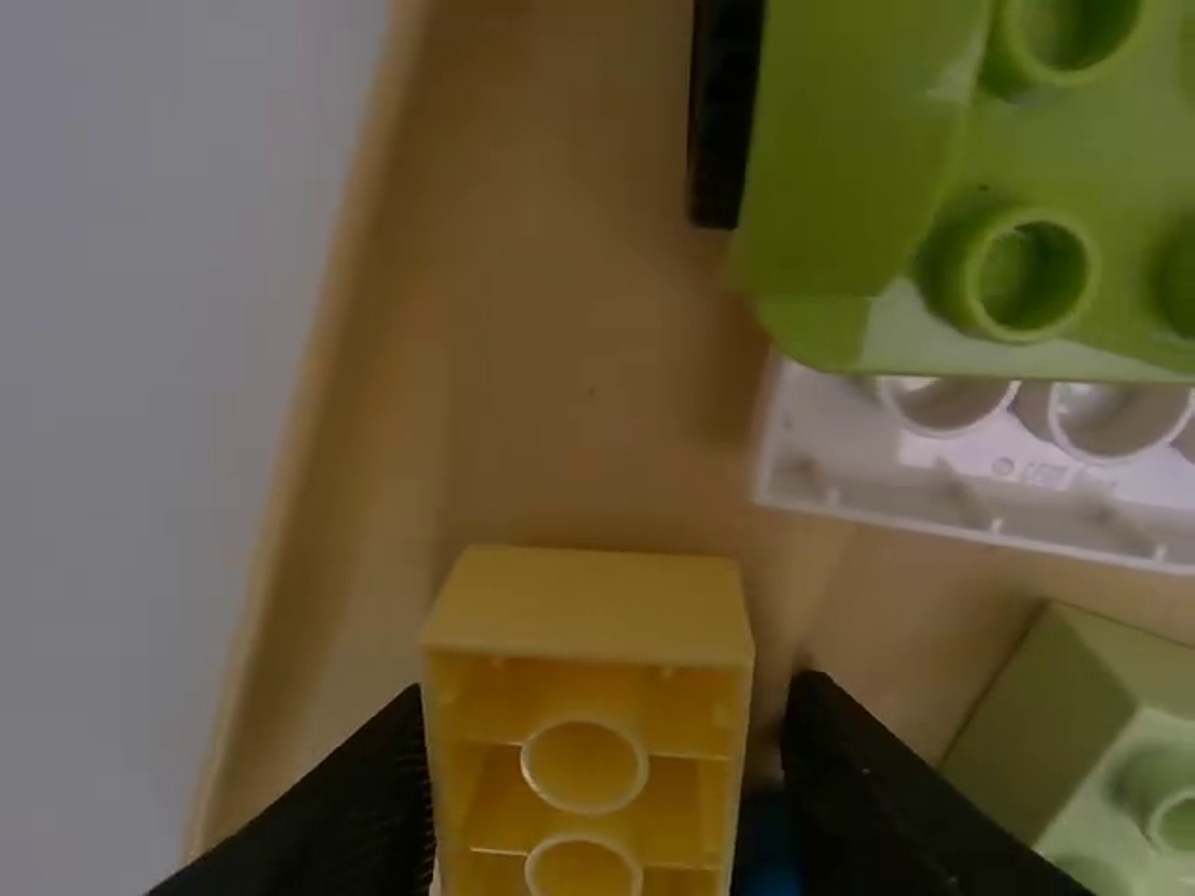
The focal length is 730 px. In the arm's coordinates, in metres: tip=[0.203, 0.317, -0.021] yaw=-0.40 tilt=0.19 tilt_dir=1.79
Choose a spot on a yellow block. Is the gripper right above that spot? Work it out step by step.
Yellow block: at (583, 700)
Where the gripper would land: (617, 719)
Error right in the picture ≈ -0.001 m
Error up in the picture ≈ 0.016 m
Picture right, in the arm's axes = (cos(yaw), sin(yaw)) = (cos(-0.40), sin(-0.40)) = (0.921, -0.389)
Picture up, in the arm's axes = (-sin(yaw), cos(yaw)) = (0.389, 0.921)
Move = error right × picture right + error up × picture up = -0.001 × (0.921, -0.389) + 0.016 × (0.389, 0.921) = (0.005, 0.015) m
Target = tip + move = (0.203, 0.317) + (0.005, 0.015) = (0.208, 0.332) m
Distance to move = √(0.005² + 0.015²) = 0.016 m
Lined up (within 0.02 m)? 0.016 < 0.02, so yes
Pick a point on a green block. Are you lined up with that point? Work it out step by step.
Green block: at (899, 167)
Where the gripper would land: (617, 719)
Error right in the picture ≈ 0.023 m
Error up in the picture ≈ 0.065 m
Picture right, in the arm's axes = (cos(yaw), sin(yaw)) = (cos(-0.40), sin(-0.40)) = (0.921, -0.389)
Picture up, in the arm's axes = (-sin(yaw), cos(yaw)) = (0.389, 0.921)
Move = error right × picture right + error up × picture up = 0.023 × (0.921, -0.389) + 0.065 × (0.389, 0.921) = (0.046, 0.051) m
Target = tip + move = (0.203, 0.317) + (0.046, 0.051) = (0.249, 0.368) m
Distance to move = √(0.046² + 0.051²) = 0.069 m
Lined up (within 0.02 m)? 0.069 ≥ 0.02, so no
